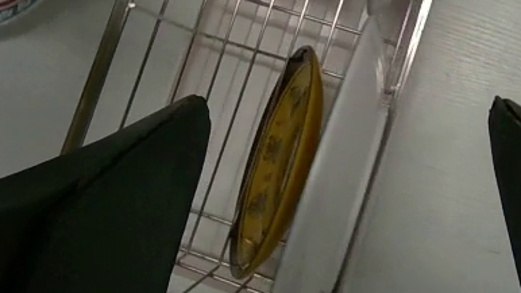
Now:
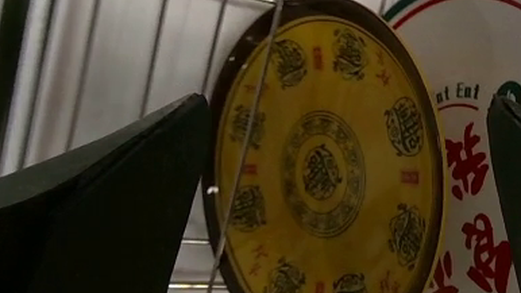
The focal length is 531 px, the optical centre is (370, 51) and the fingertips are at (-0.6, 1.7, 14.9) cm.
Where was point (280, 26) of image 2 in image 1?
[291, 76]
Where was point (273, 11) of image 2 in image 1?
[288, 67]
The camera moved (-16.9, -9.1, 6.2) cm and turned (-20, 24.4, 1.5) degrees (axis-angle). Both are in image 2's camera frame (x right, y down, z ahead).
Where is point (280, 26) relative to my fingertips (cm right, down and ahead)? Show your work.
Match in image 1: (291, 76)
Lens distortion: small
Without the rotation = (291, 76) rotated by (20, -24.4, -1.5) degrees = (11, -125)
Parallax in x = 11 − 280 = -269 px
Pixels from centre = 11 − 370 = -359 px
Depth = (focal length × move right − pixels from centre × move ahead) ÷ parallax = (531 × (-16.9) − (-359) × 6.2) ÷ (-269) = (-8973.9 − (-2225.8)) ÷ (-269) = -6748.1 ÷ (-269) = 25.1 cm
Right of the camera = (x − centre x) × depth ÷ focal length = (280 − 370) × 25.1 ÷ 531 = -4.3 cm
Down from the camera = (y − centre y) × depth ÷ focal length = (26 − 51) × 25.1 ÷ 531 = -1.2 cm
Offset = (right, down, depth) − fingertips = (-4.3, -1.2, 25.1) − (-0.6, 1.7, 14.9) = (-3.7, -2.9, 10.2) cm
Is that point where the fingertips would close? no
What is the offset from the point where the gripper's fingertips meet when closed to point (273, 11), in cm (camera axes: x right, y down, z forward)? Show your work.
Match in image 1: (288, 67)
Lens distortion: small
Without the rotation = (288, 67) rotated by (20, -24.4, -1.5) degrees = (4, -137)
Parallax in x = 4 − 273 = -269 px
Pixels from centre = 4 − 370 = -366 px
Depth = (focal length × move right − pixels from centre × move ahead) ÷ parallax = (531 × (-16.9) − (-366) × 6.2) ÷ (-269) = (-8973.9 − (-2269.2)) ÷ (-269) = -6704.7 ÷ (-269) = 24.9 cm
Right of the camera = (x − centre x) × depth ÷ focal length = (273 − 370) × 24.9 ÷ 531 = -4.5 cm
Down from the camera = (y − centre y) × depth ÷ focal length = (11 − 51) × 24.9 ÷ 531 = -1.9 cm
Offset = (right, down, depth) − fingertips = (-4.5, -1.9, 24.9) − (-0.6, 1.7, 14.9) = (-3.9, -3.6, 10.0) cm
Is that point where the fingertips would close? no
